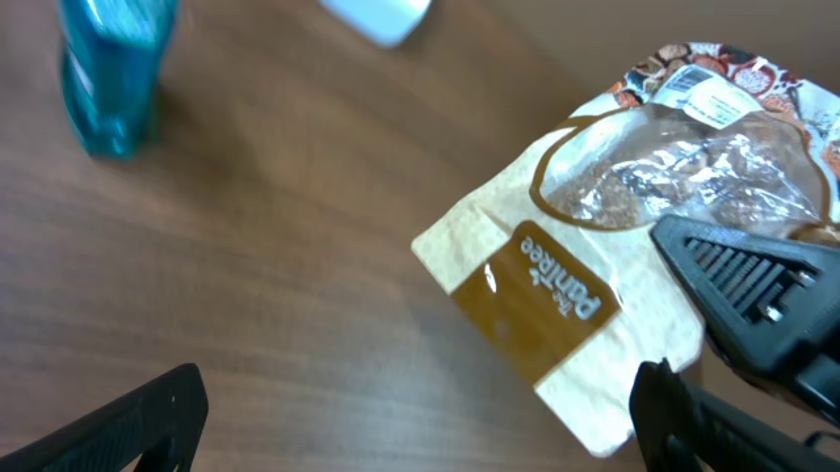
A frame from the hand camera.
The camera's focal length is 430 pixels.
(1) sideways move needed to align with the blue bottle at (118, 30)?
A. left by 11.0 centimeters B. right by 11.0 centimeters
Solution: A.
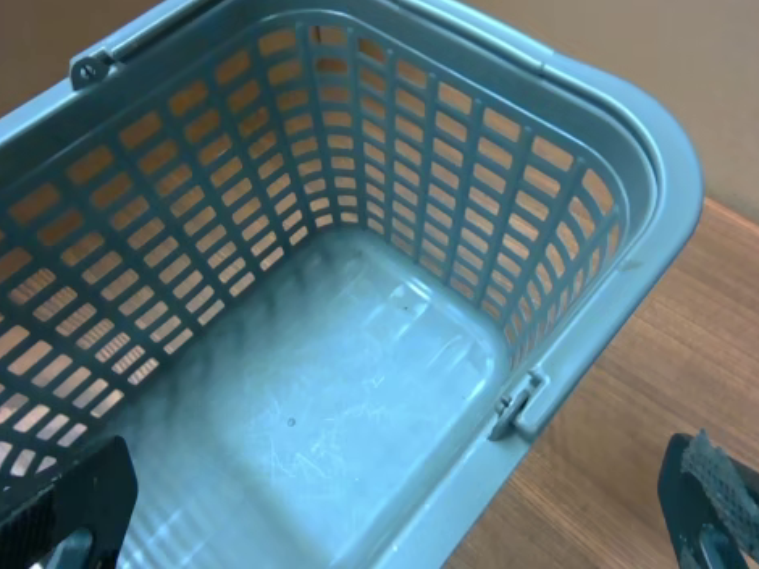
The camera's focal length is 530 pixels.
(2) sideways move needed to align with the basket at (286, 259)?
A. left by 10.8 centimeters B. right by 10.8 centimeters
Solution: A.
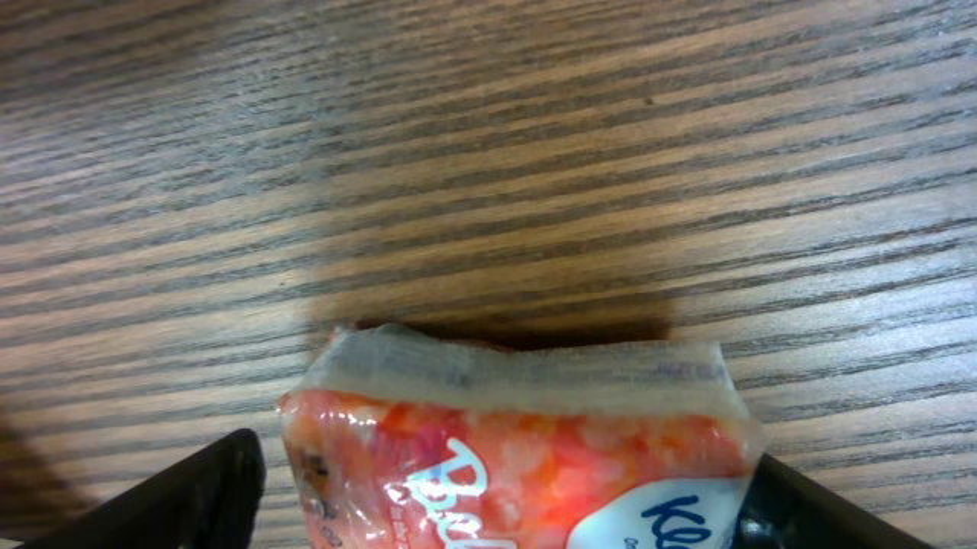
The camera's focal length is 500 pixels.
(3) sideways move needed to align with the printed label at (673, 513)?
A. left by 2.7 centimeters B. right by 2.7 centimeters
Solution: B.
